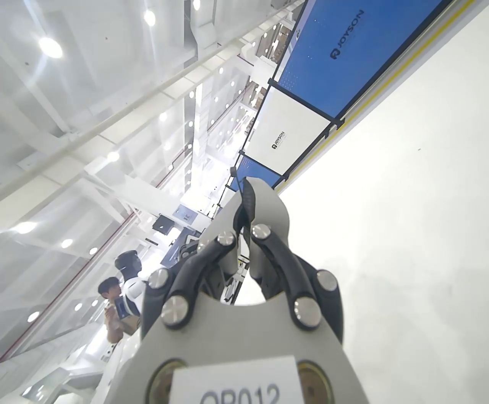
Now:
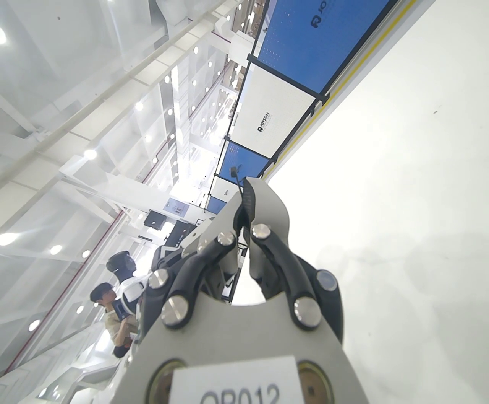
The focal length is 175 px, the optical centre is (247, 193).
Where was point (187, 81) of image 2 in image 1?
[209, 97]
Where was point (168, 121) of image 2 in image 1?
[187, 131]
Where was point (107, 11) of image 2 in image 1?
[147, 33]
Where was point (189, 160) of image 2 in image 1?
[203, 170]
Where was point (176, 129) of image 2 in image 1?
[194, 139]
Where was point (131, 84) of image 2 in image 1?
[159, 97]
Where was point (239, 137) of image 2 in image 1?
[253, 153]
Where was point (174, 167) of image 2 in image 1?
[187, 175]
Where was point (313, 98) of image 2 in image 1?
[328, 121]
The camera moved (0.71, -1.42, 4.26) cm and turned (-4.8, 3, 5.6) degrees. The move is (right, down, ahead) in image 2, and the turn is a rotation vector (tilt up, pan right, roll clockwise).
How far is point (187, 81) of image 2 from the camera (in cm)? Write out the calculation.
In image 1: (209, 97)
Lens distortion: small
Corrected for the turn = (209, 97) rotated by (4.8, -3, -5.6) degrees = (186, 80)
Disparity in x = 186 − 187 = -1 px, too small to triangulate
Estimated depth ≈ 648.5 cm
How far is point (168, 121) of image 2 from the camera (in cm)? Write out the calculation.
In image 1: (187, 131)
Lens distortion: small
Corrected for the turn = (187, 131) rotated by (4.8, -3, -5.6) degrees = (167, 120)
Disparity in x = 167 − 168 = -1 px, too small to triangulate
Estimated depth ≈ 697.4 cm
